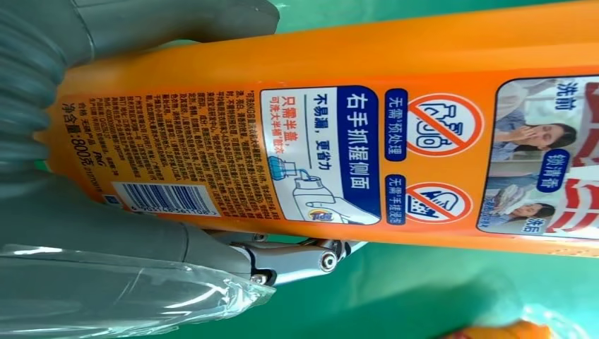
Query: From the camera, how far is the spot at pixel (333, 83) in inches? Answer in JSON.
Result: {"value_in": 2.9}
